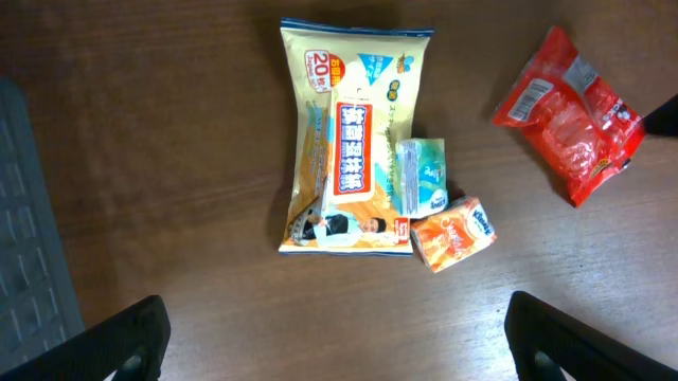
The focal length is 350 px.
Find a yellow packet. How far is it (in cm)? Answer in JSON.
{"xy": [354, 65], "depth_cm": 29.3}
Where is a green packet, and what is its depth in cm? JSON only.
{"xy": [420, 191], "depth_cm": 31.7}
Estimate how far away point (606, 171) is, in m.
0.362
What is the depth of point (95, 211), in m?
0.338
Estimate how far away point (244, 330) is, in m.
0.365
